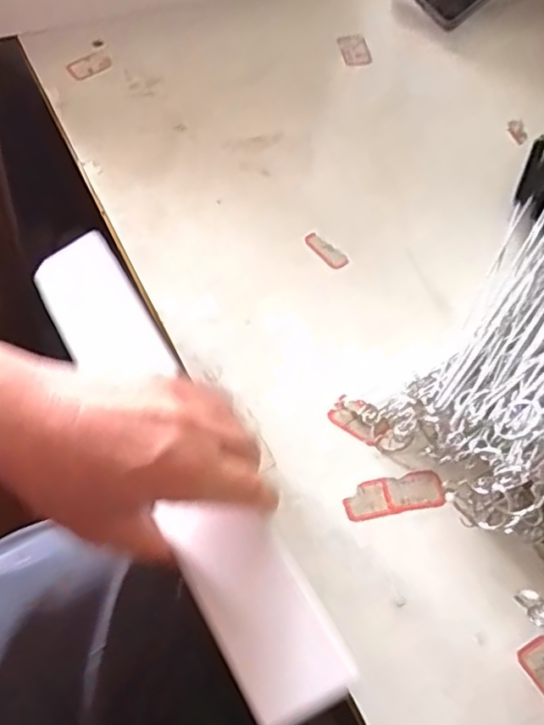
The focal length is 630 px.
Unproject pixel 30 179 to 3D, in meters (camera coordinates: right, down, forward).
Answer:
(-0.299, -0.222, 0.779)

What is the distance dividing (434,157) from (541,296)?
155 mm

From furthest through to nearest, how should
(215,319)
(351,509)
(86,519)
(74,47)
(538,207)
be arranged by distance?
(74,47)
(538,207)
(215,319)
(351,509)
(86,519)

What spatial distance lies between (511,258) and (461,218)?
4.9 cm

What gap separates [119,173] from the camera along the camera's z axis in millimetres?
495

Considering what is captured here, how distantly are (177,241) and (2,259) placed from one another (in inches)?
19.00

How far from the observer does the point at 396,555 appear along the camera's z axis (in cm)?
36.7

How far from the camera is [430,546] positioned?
0.371 metres

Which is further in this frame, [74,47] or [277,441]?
[74,47]

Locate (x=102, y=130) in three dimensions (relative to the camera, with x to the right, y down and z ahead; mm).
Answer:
(-137, -182, 518)

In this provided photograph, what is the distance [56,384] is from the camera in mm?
290

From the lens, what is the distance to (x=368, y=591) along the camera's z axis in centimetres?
35.4

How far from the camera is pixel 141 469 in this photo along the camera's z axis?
0.275 m

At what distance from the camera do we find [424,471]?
1.299 feet

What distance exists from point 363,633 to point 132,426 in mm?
178

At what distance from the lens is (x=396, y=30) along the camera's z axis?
0.604 metres

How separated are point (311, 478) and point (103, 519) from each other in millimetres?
146

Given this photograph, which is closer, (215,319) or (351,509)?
(351,509)

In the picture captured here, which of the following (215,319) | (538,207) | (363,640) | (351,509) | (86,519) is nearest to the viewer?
(86,519)

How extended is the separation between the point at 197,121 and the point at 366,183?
0.142 m

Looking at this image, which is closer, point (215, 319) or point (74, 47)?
point (215, 319)

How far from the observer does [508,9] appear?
2.026ft

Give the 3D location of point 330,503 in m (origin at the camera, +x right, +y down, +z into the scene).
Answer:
(0.035, 0.087, 0.381)
